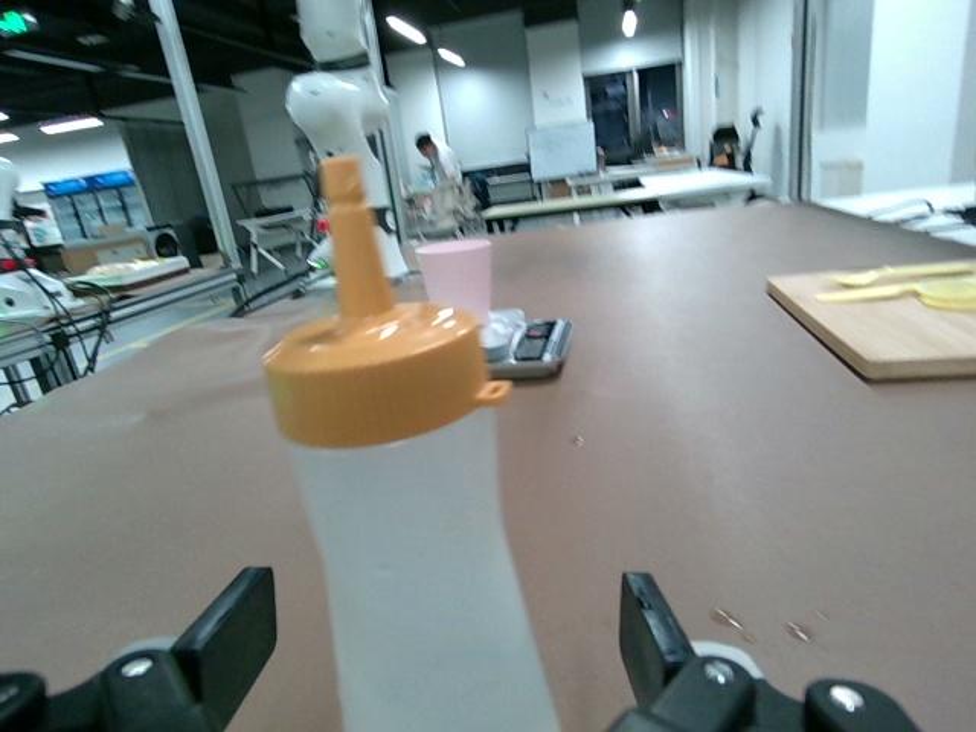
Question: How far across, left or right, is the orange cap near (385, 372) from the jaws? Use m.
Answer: Left by 0.011 m

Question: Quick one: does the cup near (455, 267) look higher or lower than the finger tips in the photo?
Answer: Higher

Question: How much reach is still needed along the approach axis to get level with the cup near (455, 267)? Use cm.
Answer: 42.9 cm

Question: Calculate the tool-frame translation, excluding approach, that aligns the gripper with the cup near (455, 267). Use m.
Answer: Left by 0.021 m and up by 0.109 m

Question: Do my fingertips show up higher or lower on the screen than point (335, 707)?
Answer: Higher

